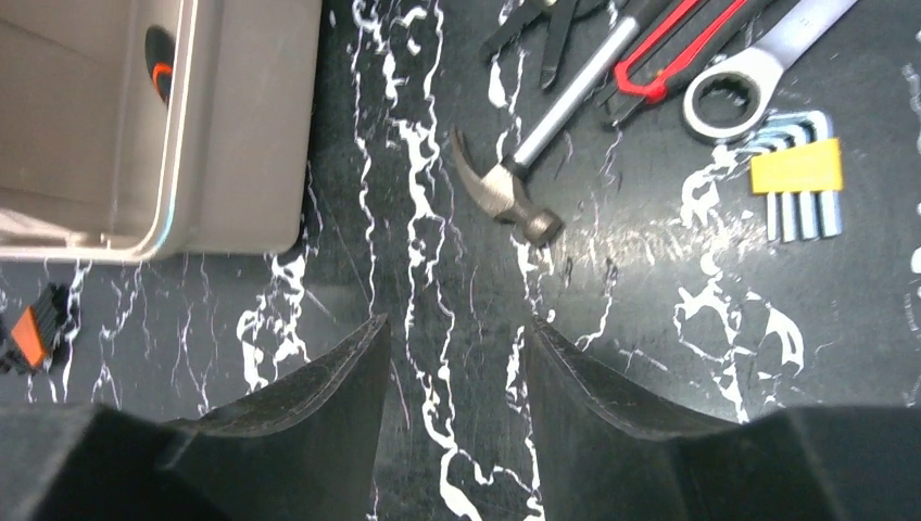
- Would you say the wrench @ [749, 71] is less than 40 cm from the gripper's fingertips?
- yes
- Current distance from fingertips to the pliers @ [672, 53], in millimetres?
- 178 mm
